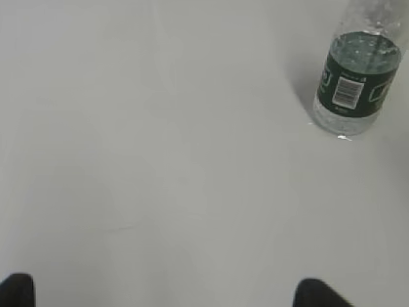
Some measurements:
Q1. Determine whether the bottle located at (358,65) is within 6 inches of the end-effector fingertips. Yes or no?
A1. No

